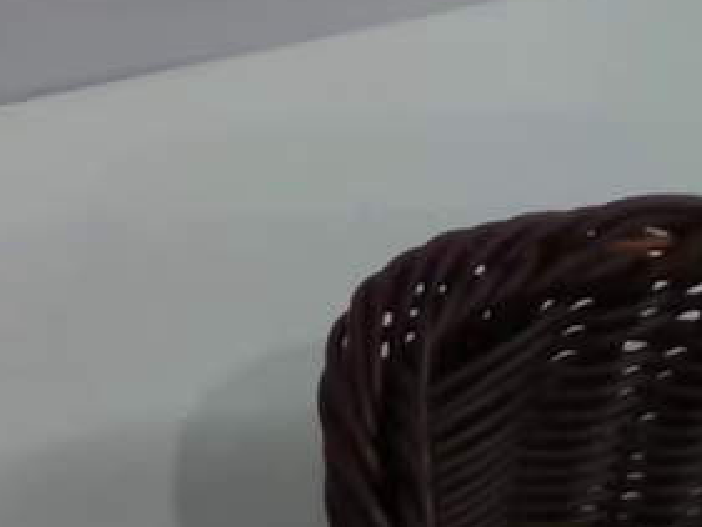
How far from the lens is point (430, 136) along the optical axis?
496mm

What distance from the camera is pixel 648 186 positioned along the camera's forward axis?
19.44 inches

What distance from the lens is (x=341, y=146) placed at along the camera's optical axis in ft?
1.590

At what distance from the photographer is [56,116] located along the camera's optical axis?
0.473 metres

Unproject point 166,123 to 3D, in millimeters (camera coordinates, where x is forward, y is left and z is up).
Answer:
(478, 58, 44)

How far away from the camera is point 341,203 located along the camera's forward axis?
472 millimetres

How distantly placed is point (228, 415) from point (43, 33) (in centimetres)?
12.9

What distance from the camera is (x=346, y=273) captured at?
0.456 metres

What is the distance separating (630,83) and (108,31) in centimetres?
17.4

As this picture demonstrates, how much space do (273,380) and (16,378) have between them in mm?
73

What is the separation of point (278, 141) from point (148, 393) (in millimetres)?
102

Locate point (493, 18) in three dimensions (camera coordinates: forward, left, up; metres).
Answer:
(0.521, -0.046, 0.080)

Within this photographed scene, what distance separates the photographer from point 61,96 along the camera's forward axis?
1.565 ft

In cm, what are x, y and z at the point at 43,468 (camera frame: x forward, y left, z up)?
(40.2, 8.3, -5.5)

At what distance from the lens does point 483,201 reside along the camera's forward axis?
1.583 feet

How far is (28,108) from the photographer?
18.61 inches

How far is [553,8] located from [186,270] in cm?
16.3
